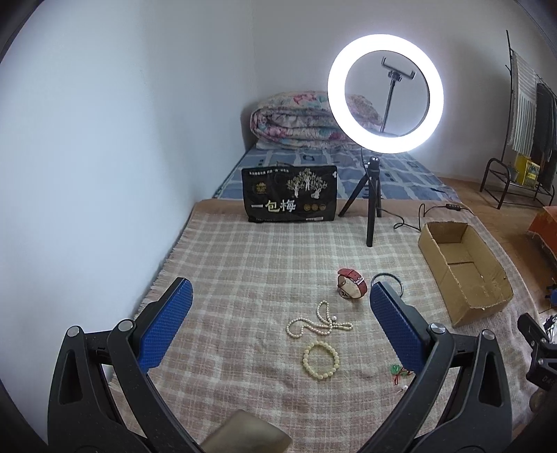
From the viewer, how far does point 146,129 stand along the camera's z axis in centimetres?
37.2

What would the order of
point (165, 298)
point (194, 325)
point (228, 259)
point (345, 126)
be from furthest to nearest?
point (228, 259) → point (345, 126) → point (194, 325) → point (165, 298)

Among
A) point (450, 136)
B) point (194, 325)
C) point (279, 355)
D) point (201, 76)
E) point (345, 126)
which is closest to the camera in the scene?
point (279, 355)

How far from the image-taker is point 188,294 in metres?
0.102

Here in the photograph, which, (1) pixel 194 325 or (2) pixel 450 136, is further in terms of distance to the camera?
(2) pixel 450 136

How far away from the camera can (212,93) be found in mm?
676

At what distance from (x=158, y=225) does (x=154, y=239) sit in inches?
1.43

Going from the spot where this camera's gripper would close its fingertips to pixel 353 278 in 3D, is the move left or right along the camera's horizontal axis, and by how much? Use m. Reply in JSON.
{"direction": "right", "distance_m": 0.125}

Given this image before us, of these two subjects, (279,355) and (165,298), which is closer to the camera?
(165,298)

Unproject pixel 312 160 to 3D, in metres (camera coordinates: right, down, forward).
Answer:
(0.160, -0.286, 0.999)

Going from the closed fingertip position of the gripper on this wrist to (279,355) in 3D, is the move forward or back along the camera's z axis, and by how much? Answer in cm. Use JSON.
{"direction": "forward", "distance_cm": 15.0}

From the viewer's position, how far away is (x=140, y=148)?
1.194ft

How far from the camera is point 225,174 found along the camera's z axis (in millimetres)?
893

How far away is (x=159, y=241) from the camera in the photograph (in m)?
0.450

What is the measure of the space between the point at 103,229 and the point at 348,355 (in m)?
0.450

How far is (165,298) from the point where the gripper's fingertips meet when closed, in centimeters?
7.0

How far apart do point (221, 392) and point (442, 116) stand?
2.160m

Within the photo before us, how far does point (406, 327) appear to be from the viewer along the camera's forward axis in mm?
67

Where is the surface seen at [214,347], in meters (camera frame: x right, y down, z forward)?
(-0.103, 0.204, 0.289)

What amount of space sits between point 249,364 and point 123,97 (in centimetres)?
51.7

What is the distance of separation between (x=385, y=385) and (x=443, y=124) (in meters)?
2.009

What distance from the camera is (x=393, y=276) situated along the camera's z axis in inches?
15.32

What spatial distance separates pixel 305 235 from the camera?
519 millimetres

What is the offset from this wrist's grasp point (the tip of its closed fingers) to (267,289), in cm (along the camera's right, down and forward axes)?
(-2.1, 9.5, 25.8)

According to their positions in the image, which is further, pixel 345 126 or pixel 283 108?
pixel 283 108

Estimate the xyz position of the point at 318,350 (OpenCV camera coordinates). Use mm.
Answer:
(61, 201, 284)

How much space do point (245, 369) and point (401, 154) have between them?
1343mm
